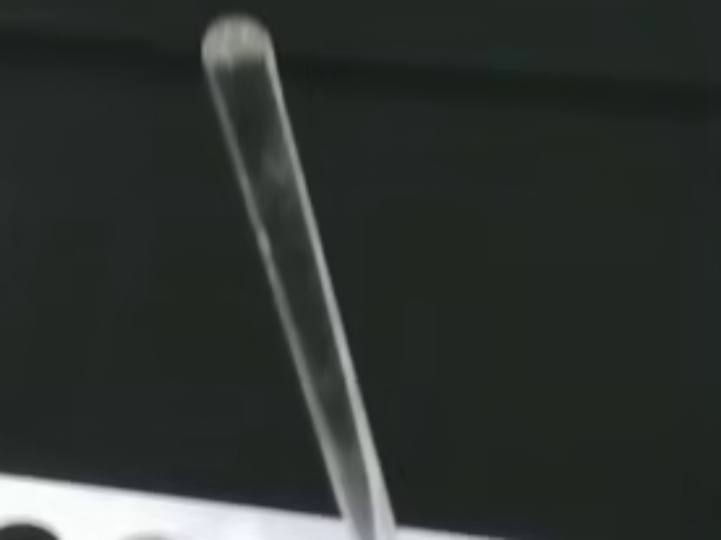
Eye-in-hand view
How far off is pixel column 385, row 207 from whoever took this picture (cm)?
51.2 centimeters.
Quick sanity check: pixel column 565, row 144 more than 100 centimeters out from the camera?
No.
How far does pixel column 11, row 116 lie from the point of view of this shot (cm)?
55.6 centimeters.
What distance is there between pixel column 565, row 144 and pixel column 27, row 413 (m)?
0.193 meters.
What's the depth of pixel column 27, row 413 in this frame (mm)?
466 millimeters.
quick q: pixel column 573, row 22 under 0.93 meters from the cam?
Yes.
